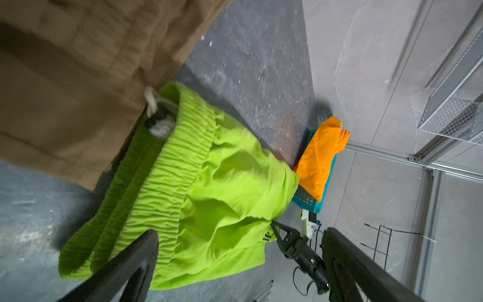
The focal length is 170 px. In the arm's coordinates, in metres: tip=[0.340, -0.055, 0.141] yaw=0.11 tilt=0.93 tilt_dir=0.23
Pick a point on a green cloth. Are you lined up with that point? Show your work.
Green cloth: pixel (205, 188)
Going straight down, the gripper lands at: (162, 189)
Offset right in the picture: about 0.047 m
Offset up in the picture: about -0.025 m
Picture right, in the arm's axes = (cos(yaw), sin(yaw)) = (cos(0.11), sin(0.11)) = (0.994, 0.110)
Picture up, in the arm's axes = (-sin(yaw), cos(yaw)) = (-0.110, 0.994)
Move = offset right * picture right + offset up * picture up = 0.047 * (0.994, 0.110) + (-0.025) * (-0.110, 0.994) = (0.049, -0.020) m
Goal = tip + move = (0.340, -0.055) + (0.049, -0.020) = (0.389, -0.075) m
Distance to move = sqrt(0.049^2 + (-0.020)^2) = 0.053 m
Lined up (within 0.02 m)? 0.053 >= 0.02, so no
